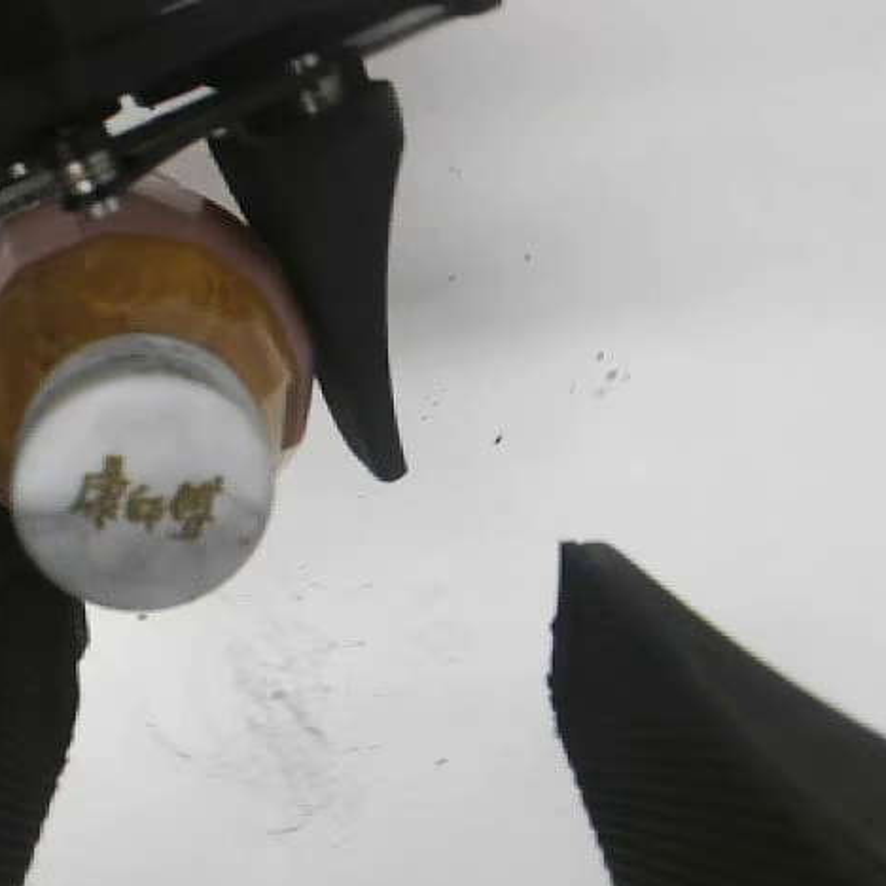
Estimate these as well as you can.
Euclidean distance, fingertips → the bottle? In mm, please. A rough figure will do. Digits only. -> 43
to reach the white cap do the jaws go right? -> no
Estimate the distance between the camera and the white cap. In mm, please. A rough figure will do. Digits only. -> 103
